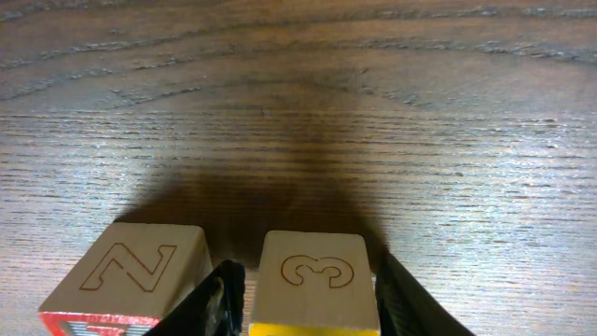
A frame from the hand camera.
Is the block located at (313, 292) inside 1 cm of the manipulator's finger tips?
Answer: no
